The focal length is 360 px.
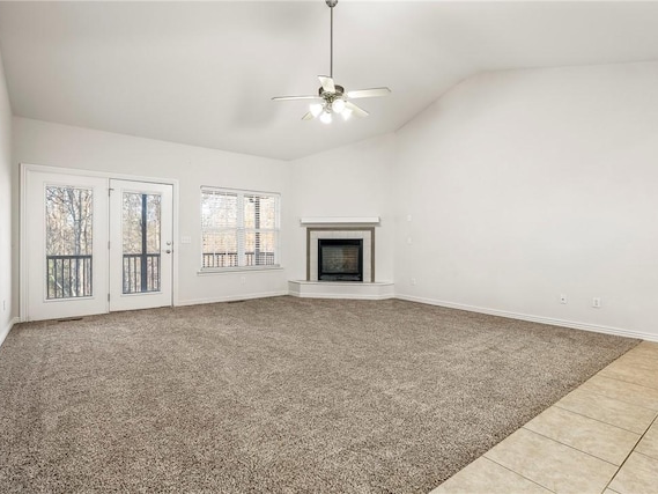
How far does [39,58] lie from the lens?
3478 mm

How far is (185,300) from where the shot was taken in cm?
588

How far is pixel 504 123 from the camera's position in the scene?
201 inches

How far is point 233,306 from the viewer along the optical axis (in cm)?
585

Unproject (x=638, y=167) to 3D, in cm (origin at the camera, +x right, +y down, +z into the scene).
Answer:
(340, -88, 406)

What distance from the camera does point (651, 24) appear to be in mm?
3433

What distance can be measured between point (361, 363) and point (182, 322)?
2666mm

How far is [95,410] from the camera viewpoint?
218 cm

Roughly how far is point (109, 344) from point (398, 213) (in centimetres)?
486

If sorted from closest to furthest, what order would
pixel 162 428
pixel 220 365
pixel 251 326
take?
pixel 162 428 → pixel 220 365 → pixel 251 326

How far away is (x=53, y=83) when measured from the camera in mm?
3869

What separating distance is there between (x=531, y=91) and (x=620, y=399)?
12.9 ft

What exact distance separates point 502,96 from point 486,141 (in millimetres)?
620

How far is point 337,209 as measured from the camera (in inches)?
273

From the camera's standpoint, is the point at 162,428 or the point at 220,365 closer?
the point at 162,428

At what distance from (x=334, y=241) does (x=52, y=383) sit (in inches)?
197

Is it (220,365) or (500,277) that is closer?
(220,365)

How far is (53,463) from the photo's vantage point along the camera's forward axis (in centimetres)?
165

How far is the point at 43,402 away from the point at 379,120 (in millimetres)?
5618

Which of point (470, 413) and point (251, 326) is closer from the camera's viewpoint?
point (470, 413)

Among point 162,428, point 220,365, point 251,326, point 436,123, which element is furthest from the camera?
point 436,123

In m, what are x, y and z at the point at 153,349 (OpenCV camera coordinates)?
(-1.69, 0.99, 3.44)

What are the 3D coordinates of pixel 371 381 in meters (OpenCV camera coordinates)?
(0.32, 1.00, 2.71)
